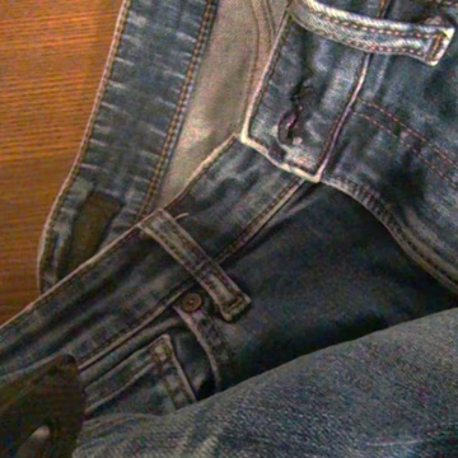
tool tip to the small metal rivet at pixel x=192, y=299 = 109 mm
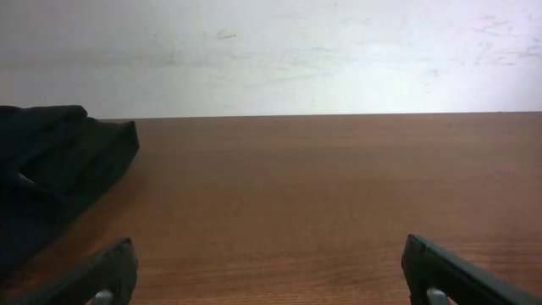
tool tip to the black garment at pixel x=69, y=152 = 334 mm
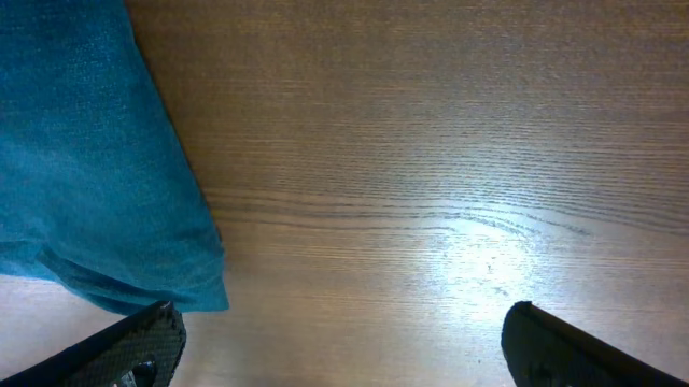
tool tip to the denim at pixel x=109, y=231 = 186 mm
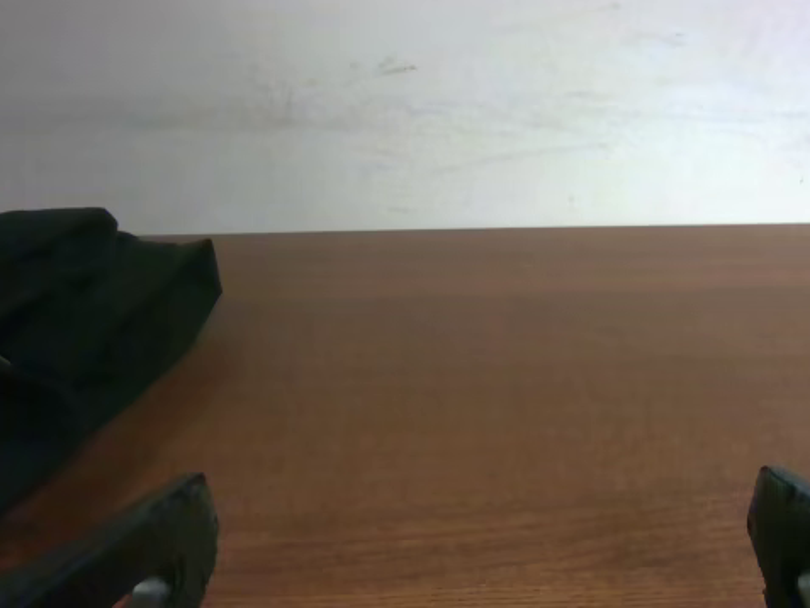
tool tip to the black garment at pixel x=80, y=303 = 332 mm
